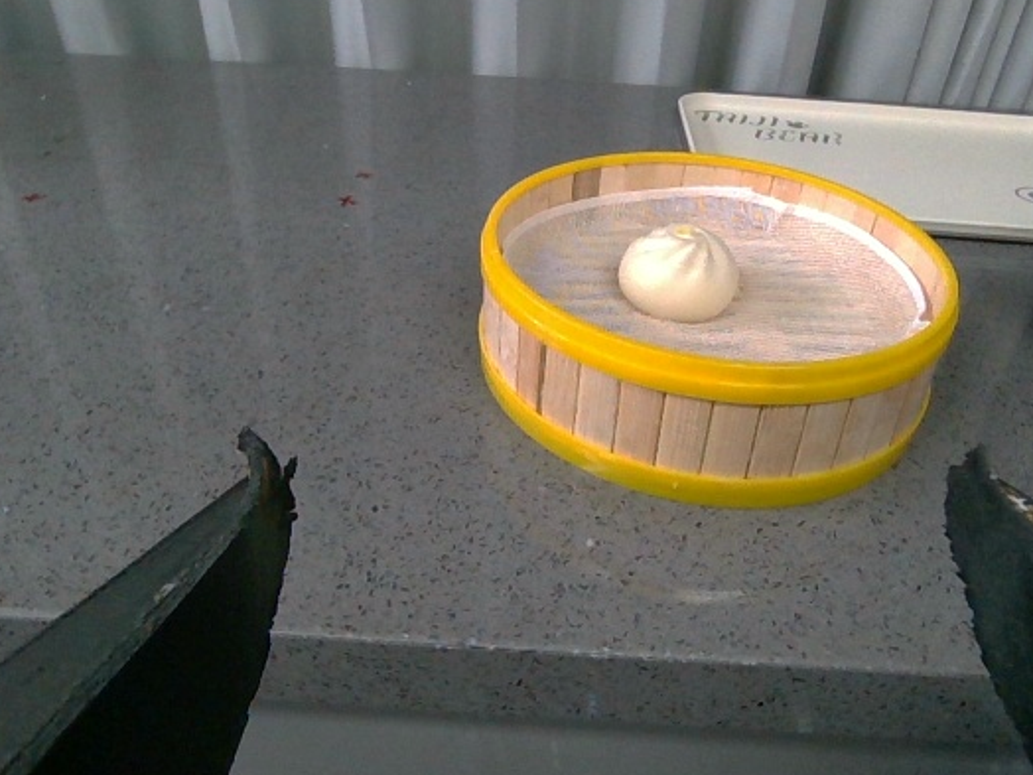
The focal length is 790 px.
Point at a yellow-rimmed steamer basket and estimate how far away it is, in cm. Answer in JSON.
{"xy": [700, 413], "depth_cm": 29.4}
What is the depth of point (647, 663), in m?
0.26
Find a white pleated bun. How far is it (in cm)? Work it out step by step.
Position in the image: (681, 271)
Endpoints: (618, 273), (738, 273)
Size in pixels = 738 - 618 = 120 px
Physical size: about 5.8 cm
Depth = focal length * physical size / size in pixels = 790 * 5.8 / 120 = 38.2 cm
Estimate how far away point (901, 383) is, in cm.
30.6
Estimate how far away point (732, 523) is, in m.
0.31
